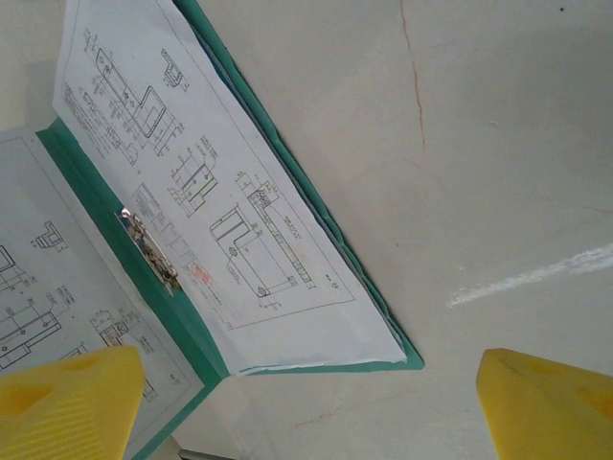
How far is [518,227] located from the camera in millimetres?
141

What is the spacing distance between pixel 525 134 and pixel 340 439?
28.5cm

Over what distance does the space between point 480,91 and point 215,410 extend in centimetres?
49.7

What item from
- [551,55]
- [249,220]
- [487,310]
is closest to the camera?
[551,55]

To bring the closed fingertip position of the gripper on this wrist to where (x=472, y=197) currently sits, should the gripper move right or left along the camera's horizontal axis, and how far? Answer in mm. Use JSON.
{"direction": "right", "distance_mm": 64}

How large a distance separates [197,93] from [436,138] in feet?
0.459

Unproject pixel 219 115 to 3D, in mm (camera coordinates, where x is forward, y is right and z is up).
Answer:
(213, -48, 65)

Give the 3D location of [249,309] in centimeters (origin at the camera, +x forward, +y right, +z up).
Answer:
(30.1, -4.4, -6.3)

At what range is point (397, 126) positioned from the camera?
0.499ft

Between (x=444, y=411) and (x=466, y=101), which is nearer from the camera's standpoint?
(x=466, y=101)

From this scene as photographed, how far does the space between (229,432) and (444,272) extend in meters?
0.447

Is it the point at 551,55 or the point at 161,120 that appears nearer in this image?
the point at 551,55

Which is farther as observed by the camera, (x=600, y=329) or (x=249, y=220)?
(x=249, y=220)

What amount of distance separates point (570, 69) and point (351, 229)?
0.361 feet

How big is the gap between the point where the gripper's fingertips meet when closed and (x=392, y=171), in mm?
98

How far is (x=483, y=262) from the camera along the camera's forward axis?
15.7 cm

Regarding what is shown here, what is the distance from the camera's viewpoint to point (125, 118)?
0.907 ft

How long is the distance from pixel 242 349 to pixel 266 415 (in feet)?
0.316

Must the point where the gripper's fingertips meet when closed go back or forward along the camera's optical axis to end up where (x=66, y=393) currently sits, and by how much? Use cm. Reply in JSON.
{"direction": "back", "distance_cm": 2.7}

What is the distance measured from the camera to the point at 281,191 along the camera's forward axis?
211 mm

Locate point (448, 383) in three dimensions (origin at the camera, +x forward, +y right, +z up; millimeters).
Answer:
(205, 79, -84)

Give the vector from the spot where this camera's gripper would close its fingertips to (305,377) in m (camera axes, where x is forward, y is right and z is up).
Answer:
(0.206, -0.001, -0.084)

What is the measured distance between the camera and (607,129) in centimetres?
11.2

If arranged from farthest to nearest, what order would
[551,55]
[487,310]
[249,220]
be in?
[249,220] > [487,310] > [551,55]

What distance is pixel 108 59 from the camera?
10.07 inches

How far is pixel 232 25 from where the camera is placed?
0.179 m

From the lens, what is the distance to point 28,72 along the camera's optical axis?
34.7cm
